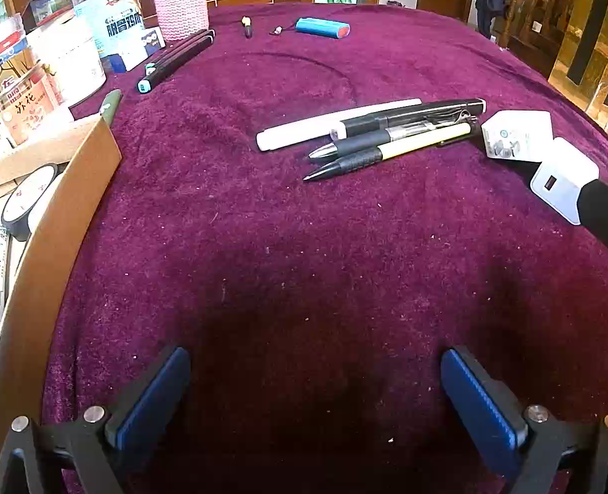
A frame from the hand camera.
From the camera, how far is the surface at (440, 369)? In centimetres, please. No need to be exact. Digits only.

11

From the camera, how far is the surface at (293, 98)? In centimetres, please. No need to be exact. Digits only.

22

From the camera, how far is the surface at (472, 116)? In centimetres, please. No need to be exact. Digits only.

20

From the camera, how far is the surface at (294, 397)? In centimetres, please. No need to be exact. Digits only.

10

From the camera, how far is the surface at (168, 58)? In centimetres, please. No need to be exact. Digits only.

28

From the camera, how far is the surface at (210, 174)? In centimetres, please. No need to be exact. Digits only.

17

